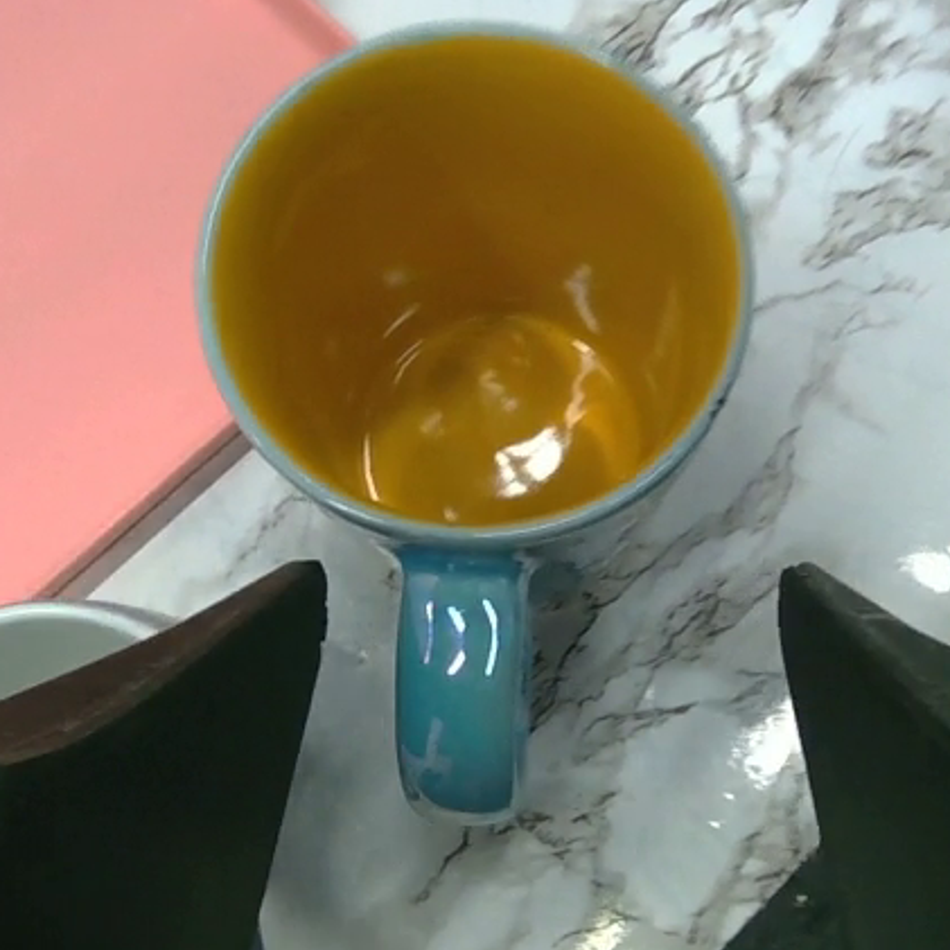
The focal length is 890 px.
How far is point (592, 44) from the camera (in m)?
0.276
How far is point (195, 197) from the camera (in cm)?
25.2
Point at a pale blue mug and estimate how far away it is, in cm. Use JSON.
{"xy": [680, 319], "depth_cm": 15.7}
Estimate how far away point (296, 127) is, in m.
0.139
